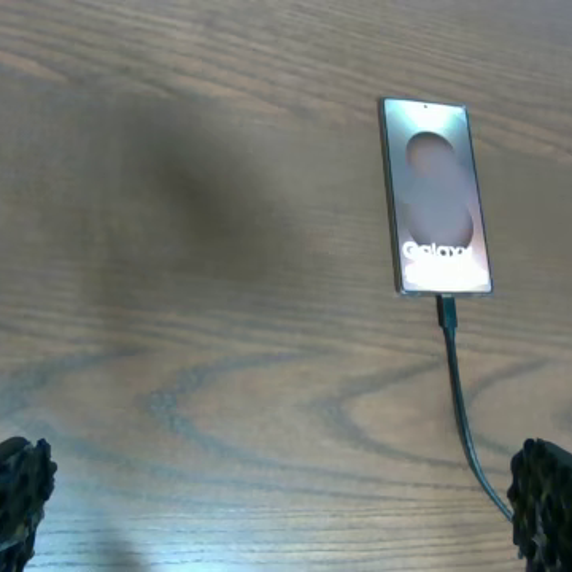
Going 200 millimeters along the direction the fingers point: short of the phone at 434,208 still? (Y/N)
Y

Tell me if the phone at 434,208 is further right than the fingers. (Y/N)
Y

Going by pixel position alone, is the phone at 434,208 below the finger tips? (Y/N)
N

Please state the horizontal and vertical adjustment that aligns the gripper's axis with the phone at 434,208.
right: 119 millimeters, then down: 51 millimeters

